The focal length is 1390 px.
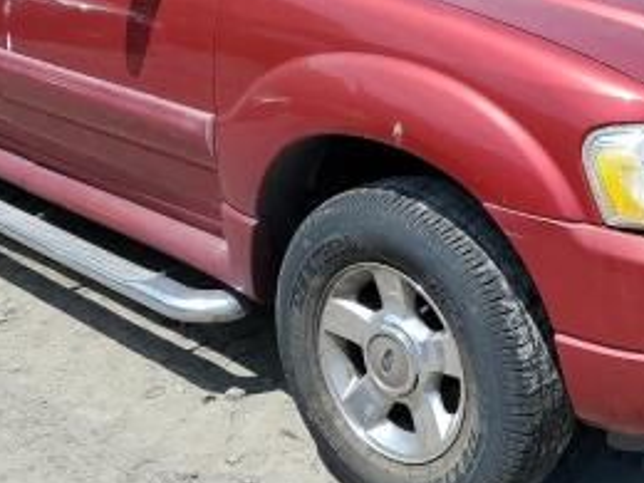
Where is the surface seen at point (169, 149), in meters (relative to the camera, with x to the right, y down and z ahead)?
(-0.42, -0.25, 3.85)

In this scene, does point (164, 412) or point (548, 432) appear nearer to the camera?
point (548, 432)

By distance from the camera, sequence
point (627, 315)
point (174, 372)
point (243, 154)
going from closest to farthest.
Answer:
point (627, 315) < point (243, 154) < point (174, 372)

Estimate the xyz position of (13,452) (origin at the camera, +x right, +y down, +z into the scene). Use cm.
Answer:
(-83, 56, 385)

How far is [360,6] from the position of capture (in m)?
3.21

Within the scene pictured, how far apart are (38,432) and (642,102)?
2039 millimetres

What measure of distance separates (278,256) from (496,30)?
102 cm

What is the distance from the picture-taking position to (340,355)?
3.48 meters

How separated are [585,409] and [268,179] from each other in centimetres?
103

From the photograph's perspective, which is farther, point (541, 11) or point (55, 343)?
point (55, 343)

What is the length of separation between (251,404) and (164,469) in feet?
1.38

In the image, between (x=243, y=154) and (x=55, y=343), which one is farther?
(x=55, y=343)

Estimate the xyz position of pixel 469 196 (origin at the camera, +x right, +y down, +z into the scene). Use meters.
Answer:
(0.33, -0.10, 3.11)

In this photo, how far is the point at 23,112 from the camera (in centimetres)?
443

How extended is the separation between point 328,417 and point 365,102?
84 cm

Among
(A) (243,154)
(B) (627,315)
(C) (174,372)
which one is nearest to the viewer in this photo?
(B) (627,315)

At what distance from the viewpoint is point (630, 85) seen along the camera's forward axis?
276 centimetres

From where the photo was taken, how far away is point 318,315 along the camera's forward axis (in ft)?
11.3

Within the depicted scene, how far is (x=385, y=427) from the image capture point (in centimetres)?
343

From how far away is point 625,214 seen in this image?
277 centimetres

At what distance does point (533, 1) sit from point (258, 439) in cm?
149

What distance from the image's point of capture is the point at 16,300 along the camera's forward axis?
15.9ft

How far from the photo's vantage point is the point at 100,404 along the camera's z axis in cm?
410
